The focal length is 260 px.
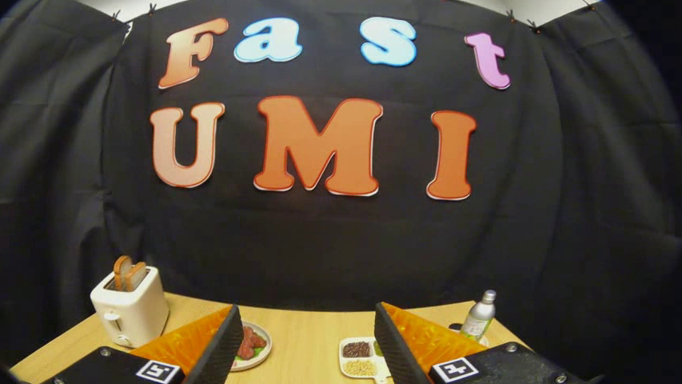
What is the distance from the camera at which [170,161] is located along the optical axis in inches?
28.48

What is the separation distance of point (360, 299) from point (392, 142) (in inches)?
22.44

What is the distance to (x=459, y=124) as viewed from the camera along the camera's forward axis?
0.725 m

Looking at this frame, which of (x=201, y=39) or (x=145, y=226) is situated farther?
(x=145, y=226)

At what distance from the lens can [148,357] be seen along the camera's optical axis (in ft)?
0.207

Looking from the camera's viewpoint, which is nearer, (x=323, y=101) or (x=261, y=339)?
(x=261, y=339)

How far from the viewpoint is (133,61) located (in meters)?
0.655

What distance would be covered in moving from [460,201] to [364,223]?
1.032 feet

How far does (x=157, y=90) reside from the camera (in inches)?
27.16

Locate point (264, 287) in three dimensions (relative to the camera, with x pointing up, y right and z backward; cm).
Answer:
(-36.0, -24.5, -77.9)

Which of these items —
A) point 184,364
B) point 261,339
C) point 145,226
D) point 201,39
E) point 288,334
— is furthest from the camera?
point 145,226

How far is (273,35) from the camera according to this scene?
67.6 cm

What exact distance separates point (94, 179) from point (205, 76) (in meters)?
0.641

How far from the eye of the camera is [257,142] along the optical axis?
0.720 m

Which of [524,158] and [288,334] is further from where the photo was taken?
[524,158]

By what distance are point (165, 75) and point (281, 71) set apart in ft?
1.438

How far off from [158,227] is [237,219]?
0.336 metres

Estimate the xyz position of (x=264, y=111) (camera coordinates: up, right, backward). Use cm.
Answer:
(27.0, -21.6, -70.4)

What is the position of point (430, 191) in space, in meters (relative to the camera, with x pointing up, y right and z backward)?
(0.003, 0.268, -0.751)

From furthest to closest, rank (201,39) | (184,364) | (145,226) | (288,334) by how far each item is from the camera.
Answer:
(145,226) > (201,39) > (288,334) > (184,364)

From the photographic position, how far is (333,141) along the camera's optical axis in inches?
28.34

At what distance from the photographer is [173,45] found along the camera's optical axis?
664 millimetres

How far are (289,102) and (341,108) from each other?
147 millimetres
